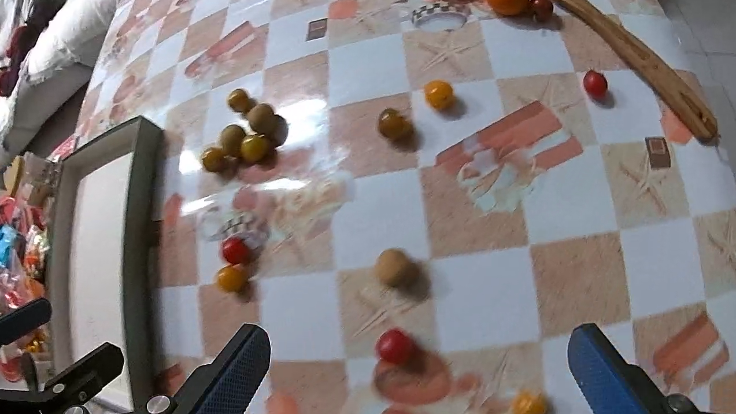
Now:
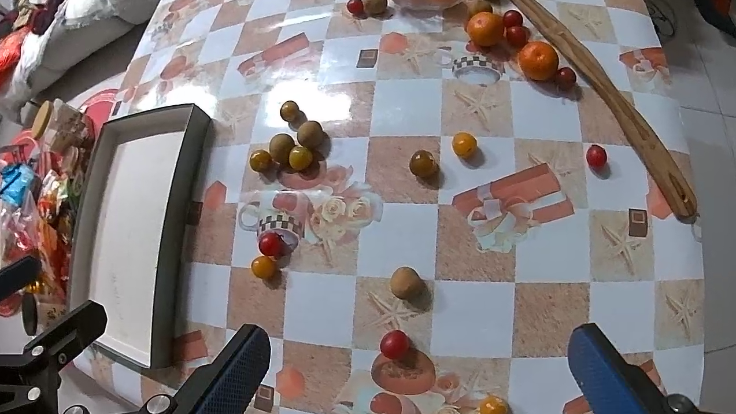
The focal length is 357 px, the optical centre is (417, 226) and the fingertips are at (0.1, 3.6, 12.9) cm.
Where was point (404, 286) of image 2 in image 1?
[392, 272]
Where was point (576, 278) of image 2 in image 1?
[601, 229]
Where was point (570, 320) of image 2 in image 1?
[605, 280]
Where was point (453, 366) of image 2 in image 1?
[471, 362]
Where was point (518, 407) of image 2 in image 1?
[559, 399]
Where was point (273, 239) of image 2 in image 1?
[235, 244]
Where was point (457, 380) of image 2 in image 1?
[479, 377]
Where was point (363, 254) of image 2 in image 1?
[340, 243]
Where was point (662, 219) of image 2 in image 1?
[684, 145]
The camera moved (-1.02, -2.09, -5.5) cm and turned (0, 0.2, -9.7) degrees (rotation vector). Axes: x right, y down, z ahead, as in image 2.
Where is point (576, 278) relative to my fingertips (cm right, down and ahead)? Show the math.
Match in image 1: (601, 229)
Lens distortion: too large to triangulate
Depth: about 27.5 cm
Right of the camera: about 13.3 cm
Down from the camera: about 4.4 cm
Offset = (right, down, depth) - fingertips = (13.3, 4.4, 27.5) - (0.1, 3.6, 12.9) = (13.2, 0.8, 14.6) cm
If I closed now, would that point be between the fingertips? no
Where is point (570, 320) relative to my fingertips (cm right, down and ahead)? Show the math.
Match in image 1: (605, 280)
Lens distortion: noticeable, but triangulation still works here
Corrected for the turn = (605, 280) rotated by (0, -0.2, 9.7) degrees = (592, 311)
Disparity in x = 592 - 570 = 22 px
Pixels from centre = 592 - 417 = 175 px
Depth = (focal length * move right - pixels from centre * move ahead) / disparity = (357 * (-1.02) - 175 * (-5.5)) / 22 = (-364.14 - (-962.5)) / 22 = 598.36 / 22 = 27.2 cm
Right of the camera: about 12.9 cm
Down from the camera: about 7.8 cm
Offset = (right, down, depth) - fingertips = (12.9, 7.8, 27.2) - (0.1, 3.6, 12.9) = (12.8, 4.2, 14.3) cm
If I closed now, would that point be between the fingertips? no
